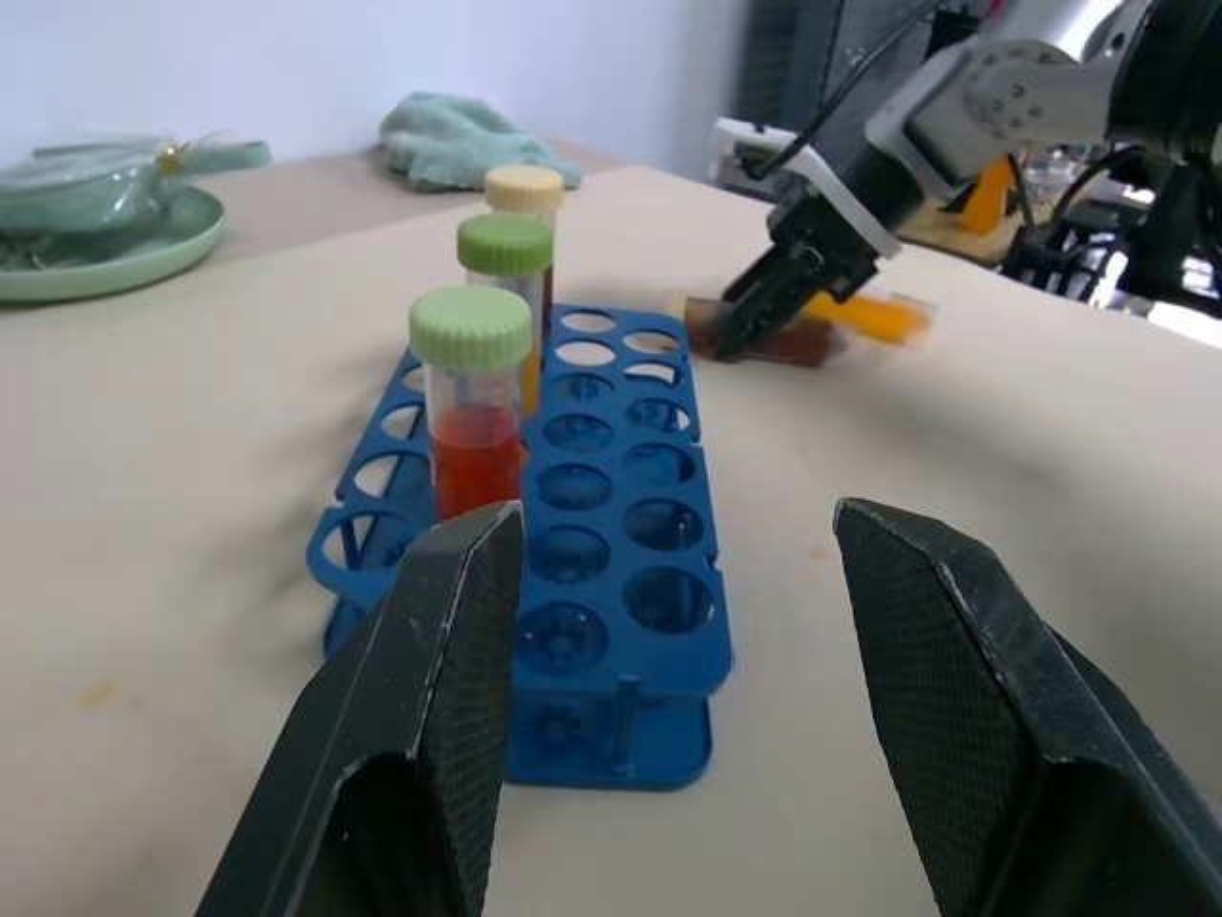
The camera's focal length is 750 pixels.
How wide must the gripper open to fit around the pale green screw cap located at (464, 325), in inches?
About 1.3 inches
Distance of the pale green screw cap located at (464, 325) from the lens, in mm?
About 200 millimeters
